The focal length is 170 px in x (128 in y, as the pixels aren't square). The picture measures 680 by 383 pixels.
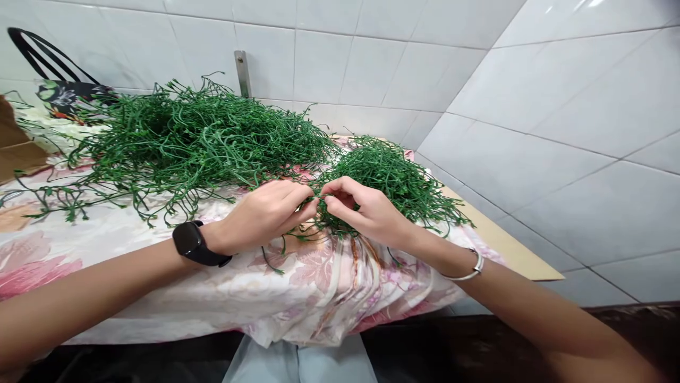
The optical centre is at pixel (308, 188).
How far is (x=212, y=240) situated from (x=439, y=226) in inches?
12.41

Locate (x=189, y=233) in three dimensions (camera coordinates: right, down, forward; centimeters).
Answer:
(-11.0, 5.5, 15.5)

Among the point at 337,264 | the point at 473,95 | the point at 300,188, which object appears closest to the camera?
the point at 300,188

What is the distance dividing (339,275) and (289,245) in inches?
2.81

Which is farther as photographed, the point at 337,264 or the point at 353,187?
the point at 337,264

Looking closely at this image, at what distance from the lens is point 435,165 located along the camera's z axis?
2.058ft

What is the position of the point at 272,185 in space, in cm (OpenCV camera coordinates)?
(-3.9, -0.4, 17.8)

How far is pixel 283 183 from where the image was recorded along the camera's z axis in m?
0.18

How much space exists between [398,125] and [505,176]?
0.38m

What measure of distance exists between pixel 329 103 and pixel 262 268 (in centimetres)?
62.2

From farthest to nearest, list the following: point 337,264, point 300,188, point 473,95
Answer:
point 473,95
point 337,264
point 300,188

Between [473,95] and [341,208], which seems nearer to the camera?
[341,208]

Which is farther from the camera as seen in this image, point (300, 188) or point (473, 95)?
point (473, 95)

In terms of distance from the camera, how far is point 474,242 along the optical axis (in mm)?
241

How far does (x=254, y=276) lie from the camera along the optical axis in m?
0.18

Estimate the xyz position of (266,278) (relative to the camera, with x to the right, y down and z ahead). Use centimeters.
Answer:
(-4.5, 12.8, 17.9)

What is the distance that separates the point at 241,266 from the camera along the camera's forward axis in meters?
0.19

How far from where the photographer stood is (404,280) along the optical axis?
0.19 meters

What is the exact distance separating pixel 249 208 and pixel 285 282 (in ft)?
0.37

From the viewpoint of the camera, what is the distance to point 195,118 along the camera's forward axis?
0.29 meters

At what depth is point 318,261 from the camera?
19.5 centimetres

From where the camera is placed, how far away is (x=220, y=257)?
0.16m

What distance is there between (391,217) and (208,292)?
0.21m
